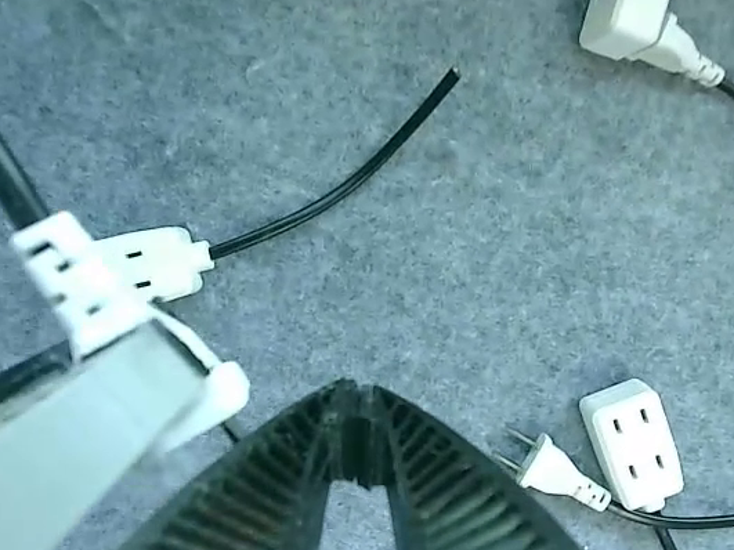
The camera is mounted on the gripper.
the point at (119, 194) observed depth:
27 centimeters
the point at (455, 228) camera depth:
27 centimeters
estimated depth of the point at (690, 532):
28 centimeters
